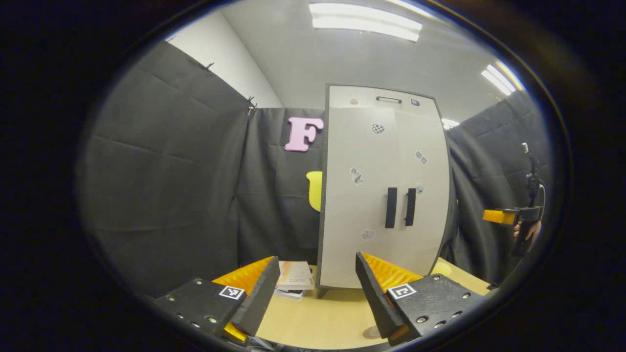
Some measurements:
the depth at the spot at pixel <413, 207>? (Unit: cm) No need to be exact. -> 48 cm
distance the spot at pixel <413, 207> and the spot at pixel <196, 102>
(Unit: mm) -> 1277 mm
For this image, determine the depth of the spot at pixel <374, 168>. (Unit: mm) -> 531 mm
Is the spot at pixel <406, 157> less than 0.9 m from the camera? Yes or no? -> yes
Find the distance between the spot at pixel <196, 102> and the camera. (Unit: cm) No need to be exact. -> 65 cm
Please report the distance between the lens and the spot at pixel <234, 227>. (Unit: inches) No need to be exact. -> 38 in
